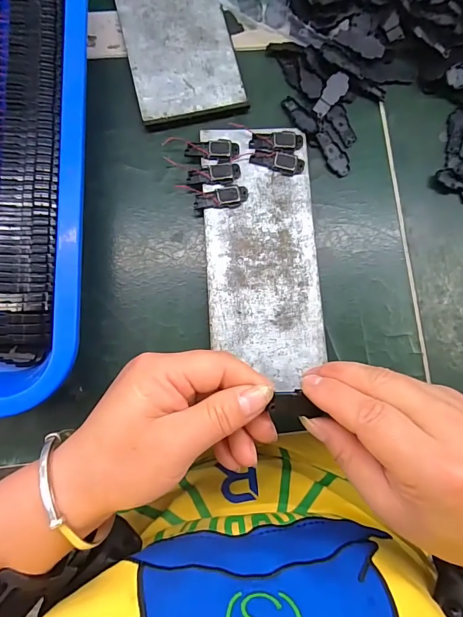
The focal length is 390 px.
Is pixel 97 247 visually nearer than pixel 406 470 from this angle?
No

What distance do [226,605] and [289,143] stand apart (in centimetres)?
29.0

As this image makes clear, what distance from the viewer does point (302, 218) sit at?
0.281 meters

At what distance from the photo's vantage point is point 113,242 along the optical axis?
280 mm

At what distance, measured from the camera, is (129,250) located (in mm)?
279

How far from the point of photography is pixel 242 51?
1.001ft

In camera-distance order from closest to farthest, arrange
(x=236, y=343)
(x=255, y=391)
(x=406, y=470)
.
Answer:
(x=406, y=470)
(x=255, y=391)
(x=236, y=343)

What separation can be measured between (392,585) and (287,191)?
0.249 m

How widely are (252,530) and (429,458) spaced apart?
0.417 ft

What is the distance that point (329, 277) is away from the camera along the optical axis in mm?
285

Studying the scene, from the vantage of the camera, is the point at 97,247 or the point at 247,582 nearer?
the point at 247,582

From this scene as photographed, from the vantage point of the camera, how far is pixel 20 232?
0.259 metres

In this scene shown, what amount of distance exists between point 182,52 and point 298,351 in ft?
0.795

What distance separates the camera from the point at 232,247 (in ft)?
0.903

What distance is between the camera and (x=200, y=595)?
19.6 centimetres

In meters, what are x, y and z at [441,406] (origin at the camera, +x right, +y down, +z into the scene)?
(0.100, 0.046, 0.184)

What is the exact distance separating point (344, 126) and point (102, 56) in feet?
0.644

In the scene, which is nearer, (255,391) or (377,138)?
(255,391)

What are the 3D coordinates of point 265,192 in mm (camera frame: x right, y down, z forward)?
(25, -85, 284)

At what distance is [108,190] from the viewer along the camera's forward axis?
0.286m

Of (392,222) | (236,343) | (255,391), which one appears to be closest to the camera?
(255,391)

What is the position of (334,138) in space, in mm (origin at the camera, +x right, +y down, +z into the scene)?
(79, -131, 297)

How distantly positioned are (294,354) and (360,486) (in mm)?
92
